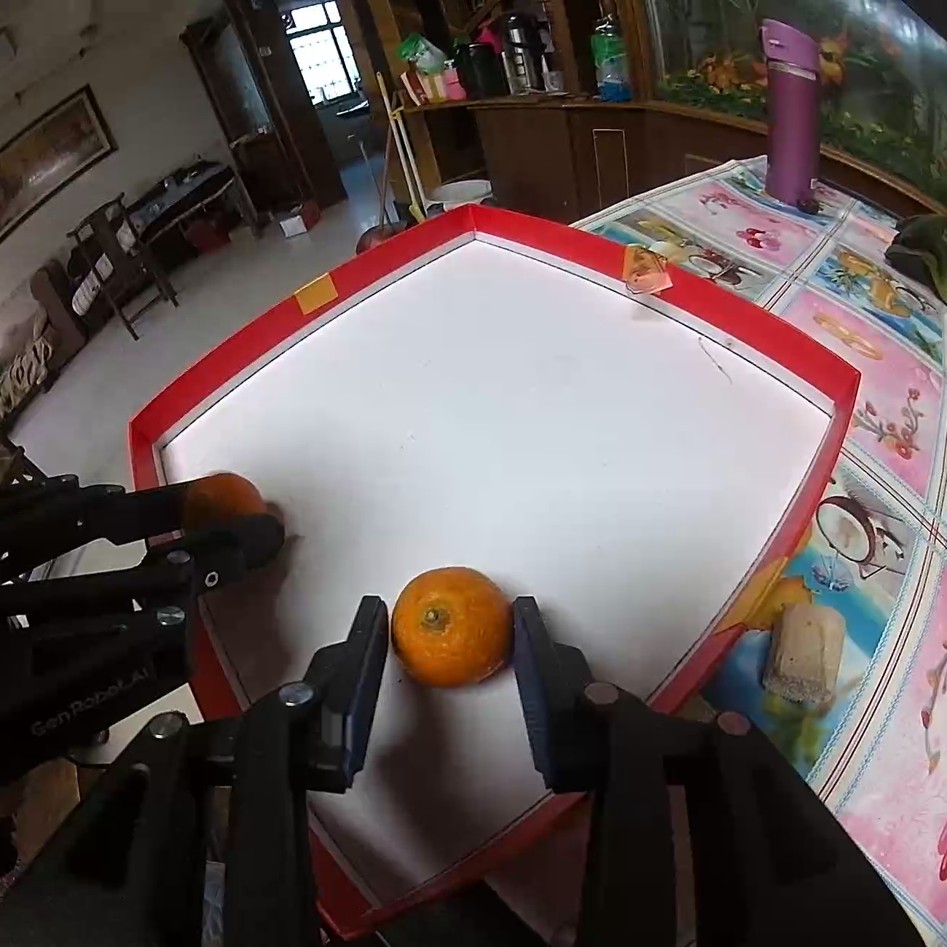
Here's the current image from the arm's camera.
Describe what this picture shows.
Two black grippers each hold an orange fruit over a white tray with a red rim, in a room with a patterned tablecloth, a fish tank and wooden furniture.

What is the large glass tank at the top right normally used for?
Keeping fish

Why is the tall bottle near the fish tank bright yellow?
The tall bottle near the fish tank is purple, not yellow.

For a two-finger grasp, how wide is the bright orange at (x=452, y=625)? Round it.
Around 3 cm

